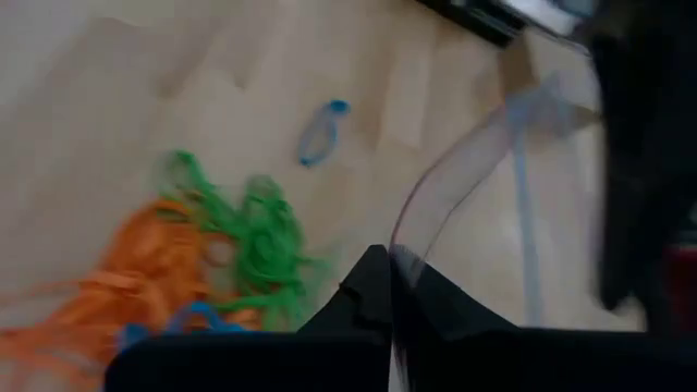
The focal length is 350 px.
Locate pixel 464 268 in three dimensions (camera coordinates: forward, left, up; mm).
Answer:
(325, -103, -65)

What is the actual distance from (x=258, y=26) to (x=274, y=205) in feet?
0.64

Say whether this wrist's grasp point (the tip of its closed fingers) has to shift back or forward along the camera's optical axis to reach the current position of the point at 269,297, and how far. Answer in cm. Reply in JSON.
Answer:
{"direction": "forward", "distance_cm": 12.9}

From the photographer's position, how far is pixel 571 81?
1.411 ft

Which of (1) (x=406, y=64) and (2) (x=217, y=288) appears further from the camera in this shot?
(1) (x=406, y=64)

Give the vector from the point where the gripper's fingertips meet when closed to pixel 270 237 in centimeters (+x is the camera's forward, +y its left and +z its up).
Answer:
(13.3, 6.6, -0.9)

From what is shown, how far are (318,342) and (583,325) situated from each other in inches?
16.22

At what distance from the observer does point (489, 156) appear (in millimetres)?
399

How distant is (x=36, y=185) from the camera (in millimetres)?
221

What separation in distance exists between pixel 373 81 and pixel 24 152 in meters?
0.29

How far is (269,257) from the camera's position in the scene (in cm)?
23.7

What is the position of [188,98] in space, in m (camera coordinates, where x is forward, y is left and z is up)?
(0.284, 0.132, 0.080)

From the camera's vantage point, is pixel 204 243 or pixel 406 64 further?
pixel 406 64

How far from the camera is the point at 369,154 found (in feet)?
1.10

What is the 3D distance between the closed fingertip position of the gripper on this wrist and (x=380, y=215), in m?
0.20

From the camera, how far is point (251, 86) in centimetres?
31.2

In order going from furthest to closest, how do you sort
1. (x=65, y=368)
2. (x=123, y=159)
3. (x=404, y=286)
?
(x=123, y=159) > (x=65, y=368) > (x=404, y=286)

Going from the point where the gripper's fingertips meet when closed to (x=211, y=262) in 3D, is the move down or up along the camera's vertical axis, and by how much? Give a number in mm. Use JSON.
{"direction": "down", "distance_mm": 25}

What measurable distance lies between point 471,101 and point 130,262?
1.252 ft

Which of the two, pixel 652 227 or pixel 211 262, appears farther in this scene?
pixel 211 262

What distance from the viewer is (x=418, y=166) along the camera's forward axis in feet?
1.16

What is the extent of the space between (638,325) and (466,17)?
42.5cm

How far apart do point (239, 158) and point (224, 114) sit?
42 mm

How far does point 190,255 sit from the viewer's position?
8.67 inches

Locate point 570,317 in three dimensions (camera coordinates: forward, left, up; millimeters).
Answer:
(350, -218, -120)

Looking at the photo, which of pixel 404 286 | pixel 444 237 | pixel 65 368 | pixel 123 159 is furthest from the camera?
pixel 444 237

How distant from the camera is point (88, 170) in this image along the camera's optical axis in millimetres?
235
